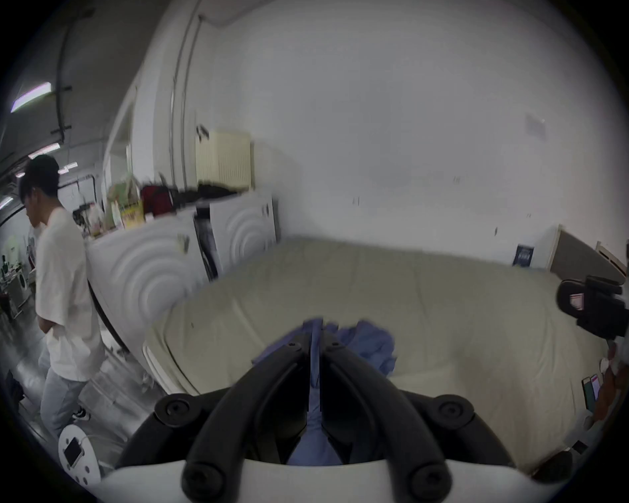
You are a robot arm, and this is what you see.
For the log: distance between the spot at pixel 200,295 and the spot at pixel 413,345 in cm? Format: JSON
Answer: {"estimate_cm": 77.7}
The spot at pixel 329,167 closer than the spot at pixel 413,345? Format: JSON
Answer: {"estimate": false}
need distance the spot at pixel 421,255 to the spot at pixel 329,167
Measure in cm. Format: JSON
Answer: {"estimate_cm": 81.8}
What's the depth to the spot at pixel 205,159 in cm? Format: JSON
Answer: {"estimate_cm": 106.7}
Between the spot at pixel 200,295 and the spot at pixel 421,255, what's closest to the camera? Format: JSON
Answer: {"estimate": "spot at pixel 200,295"}
